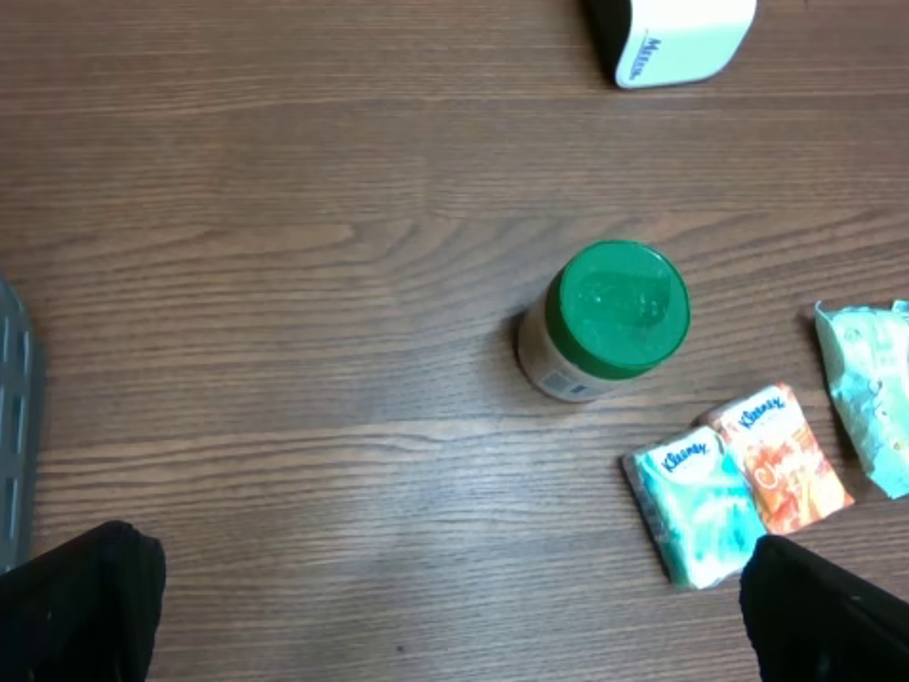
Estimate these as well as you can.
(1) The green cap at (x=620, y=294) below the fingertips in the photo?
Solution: No.
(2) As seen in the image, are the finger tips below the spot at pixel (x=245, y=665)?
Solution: No.
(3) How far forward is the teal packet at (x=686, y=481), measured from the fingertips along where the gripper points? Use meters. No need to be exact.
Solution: 0.19 meters from the fingertips.
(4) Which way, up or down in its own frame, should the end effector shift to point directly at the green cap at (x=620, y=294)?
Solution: In the gripper's frame, pointing straight at the green cap at (x=620, y=294) requires the gripper to move down.
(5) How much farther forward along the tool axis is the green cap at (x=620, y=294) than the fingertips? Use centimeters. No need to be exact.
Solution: About 20 centimeters.
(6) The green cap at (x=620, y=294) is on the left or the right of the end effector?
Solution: Should be right.
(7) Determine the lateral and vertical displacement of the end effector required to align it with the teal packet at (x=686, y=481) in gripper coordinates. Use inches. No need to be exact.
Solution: Move the gripper 5 inches right and 5 inches down.
